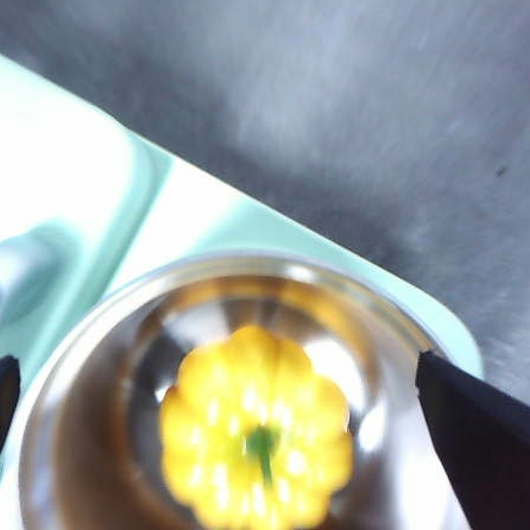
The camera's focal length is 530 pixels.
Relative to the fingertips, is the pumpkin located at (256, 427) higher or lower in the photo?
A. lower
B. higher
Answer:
A. lower
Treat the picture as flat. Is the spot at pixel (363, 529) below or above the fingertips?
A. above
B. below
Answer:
B. below
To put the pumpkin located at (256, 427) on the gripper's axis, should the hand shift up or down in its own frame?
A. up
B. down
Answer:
B. down
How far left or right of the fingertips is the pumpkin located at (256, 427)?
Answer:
Right: 0.5 inches
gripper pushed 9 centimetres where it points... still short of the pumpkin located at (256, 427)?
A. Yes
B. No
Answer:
B. No
